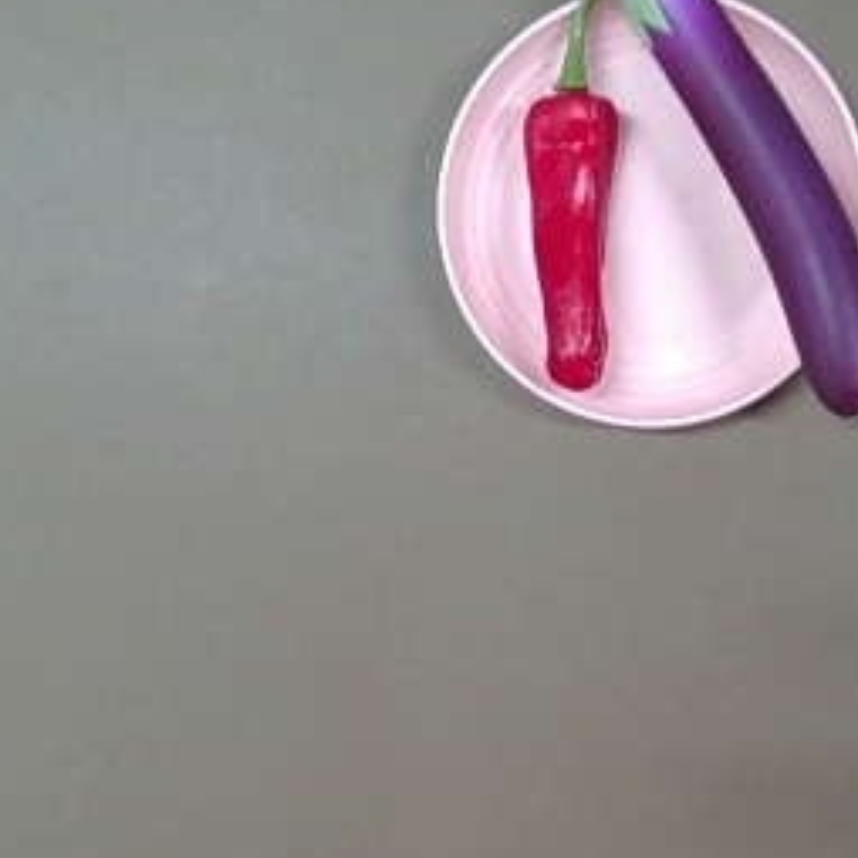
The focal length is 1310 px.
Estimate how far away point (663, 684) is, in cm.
65.6
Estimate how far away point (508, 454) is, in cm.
64.4
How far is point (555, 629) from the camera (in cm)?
65.5
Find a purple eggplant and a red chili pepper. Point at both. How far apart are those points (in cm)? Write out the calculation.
Purple eggplant: at (754, 140), depth: about 56.2 cm
Red chili pepper: at (569, 123), depth: about 58.8 cm
Offset in the image plane: about 8.2 cm
Depth offset = 58.8 - 56.2 = 2.6 cm
Straight-line distance = sqrt(offset in the image plane^2 + depth offset^2) = sqrt(8.2^2 + 2.6^2) = 8.6 cm
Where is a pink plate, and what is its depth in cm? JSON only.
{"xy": [704, 349], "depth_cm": 62.7}
